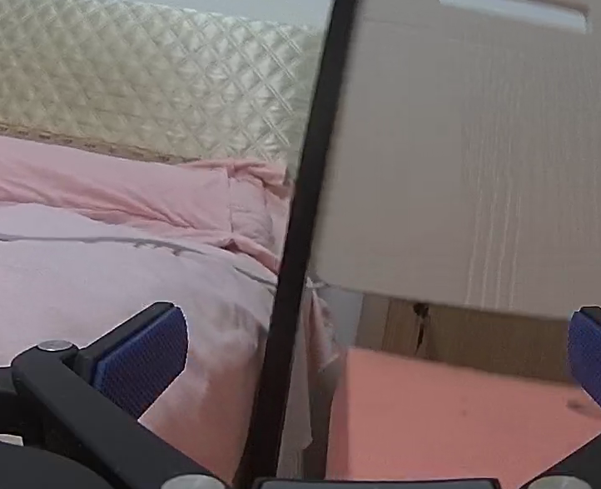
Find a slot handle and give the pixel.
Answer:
(514, 5)

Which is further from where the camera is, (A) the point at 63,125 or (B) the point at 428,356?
(A) the point at 63,125

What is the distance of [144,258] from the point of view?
1.477 ft

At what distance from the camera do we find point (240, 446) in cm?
42.8

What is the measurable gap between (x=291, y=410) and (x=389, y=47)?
319 mm

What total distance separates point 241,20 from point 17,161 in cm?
61.3

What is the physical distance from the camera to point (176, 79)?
126.4 cm

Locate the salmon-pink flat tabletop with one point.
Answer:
(449,412)

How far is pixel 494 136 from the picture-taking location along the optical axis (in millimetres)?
496

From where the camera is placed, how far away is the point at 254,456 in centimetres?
45.6

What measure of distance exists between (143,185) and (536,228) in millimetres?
615

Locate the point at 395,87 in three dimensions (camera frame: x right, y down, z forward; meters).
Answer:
(0.079, -0.131, 0.507)

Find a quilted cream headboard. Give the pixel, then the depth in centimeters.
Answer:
[72, 62], 126.6 centimeters

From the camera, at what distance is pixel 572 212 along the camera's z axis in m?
0.48

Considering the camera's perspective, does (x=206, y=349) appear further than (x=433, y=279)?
No

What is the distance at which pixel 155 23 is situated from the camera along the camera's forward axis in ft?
4.19

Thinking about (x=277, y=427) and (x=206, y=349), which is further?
(x=277, y=427)

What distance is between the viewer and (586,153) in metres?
0.49

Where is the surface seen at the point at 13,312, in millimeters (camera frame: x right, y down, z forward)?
(-104, 27, 209)

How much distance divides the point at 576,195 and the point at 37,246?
414 mm
